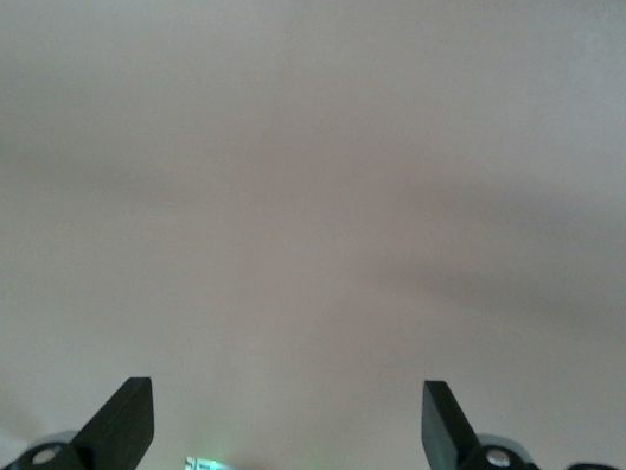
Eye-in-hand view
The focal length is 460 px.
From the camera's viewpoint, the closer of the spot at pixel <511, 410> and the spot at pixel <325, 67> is the spot at pixel <325, 67>.
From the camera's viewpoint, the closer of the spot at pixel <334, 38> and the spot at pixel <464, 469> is the spot at pixel <464, 469>.
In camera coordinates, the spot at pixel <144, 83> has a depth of 0.494 meters.
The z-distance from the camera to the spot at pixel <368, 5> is 0.446 meters.
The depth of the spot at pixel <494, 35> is 0.444 meters.
